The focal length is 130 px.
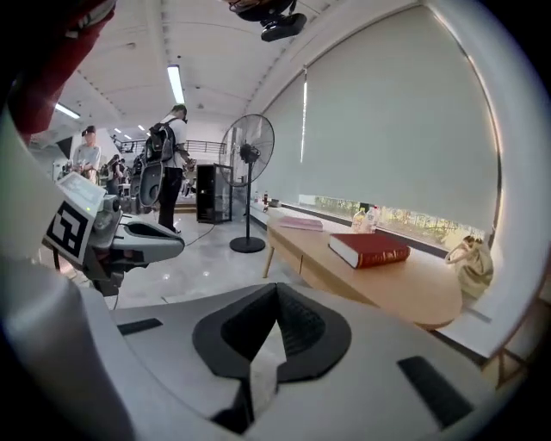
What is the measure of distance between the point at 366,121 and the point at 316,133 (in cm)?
60.4

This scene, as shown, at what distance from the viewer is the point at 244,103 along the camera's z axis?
2572 mm

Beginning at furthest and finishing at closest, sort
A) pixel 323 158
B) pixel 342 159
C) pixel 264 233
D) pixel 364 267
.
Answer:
pixel 264 233 → pixel 323 158 → pixel 342 159 → pixel 364 267

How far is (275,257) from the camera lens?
1363mm

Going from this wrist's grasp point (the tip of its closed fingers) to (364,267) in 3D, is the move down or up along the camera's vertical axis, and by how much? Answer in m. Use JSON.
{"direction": "down", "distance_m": 0.085}

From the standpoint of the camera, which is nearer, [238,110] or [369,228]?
[369,228]

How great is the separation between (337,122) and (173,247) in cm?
149.1

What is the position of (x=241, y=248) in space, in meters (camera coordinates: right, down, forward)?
(-0.437, 0.301, 1.406)

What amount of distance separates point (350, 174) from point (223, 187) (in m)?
2.047

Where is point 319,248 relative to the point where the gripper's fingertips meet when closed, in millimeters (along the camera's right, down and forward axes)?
(161, 52, 387)

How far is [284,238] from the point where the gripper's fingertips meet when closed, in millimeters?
500

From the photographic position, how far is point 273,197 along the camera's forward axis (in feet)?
7.567

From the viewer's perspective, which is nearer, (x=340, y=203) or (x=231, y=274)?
(x=231, y=274)

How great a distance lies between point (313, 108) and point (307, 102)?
20.6 centimetres

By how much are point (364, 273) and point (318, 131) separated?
1.481 metres

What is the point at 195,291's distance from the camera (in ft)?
2.497

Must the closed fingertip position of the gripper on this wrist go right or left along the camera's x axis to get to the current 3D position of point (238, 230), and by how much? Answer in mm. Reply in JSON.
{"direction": "left", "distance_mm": 686}

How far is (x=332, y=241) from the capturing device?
457 mm

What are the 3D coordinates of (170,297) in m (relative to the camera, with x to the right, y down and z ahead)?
(-0.723, 0.501, 0.635)

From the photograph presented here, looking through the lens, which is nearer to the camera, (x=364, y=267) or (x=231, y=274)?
(x=364, y=267)

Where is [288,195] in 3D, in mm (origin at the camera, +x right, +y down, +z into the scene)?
(120, -372, 1855)

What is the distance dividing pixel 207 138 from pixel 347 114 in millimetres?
4487

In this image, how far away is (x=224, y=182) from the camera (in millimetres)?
2190

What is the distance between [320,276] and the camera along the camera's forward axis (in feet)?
1.251

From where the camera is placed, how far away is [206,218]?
2.254 metres

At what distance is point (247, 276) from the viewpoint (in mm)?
1020

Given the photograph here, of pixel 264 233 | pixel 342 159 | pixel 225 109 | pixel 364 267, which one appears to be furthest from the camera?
pixel 225 109
